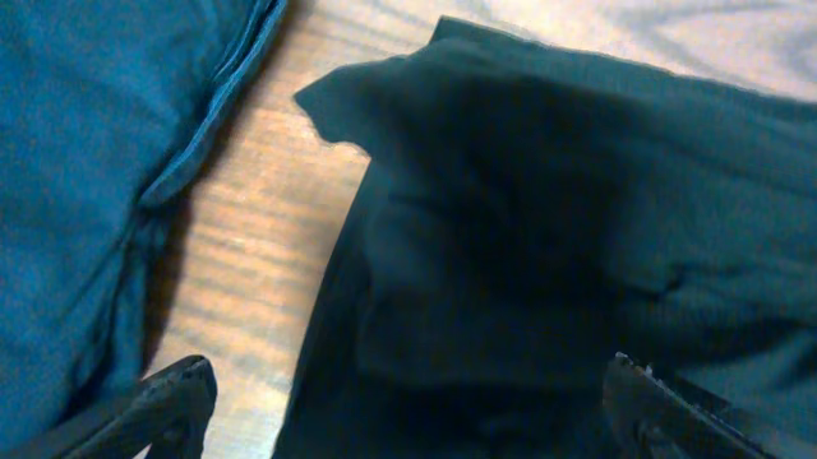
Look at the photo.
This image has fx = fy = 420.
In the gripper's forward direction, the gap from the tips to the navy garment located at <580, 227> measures 12 cm.
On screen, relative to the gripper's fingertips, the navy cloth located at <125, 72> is higher.
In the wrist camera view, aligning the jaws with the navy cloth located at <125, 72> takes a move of 12 cm left and 6 cm up.
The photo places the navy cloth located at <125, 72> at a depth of 17 cm.
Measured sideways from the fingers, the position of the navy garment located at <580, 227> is 8 cm right.
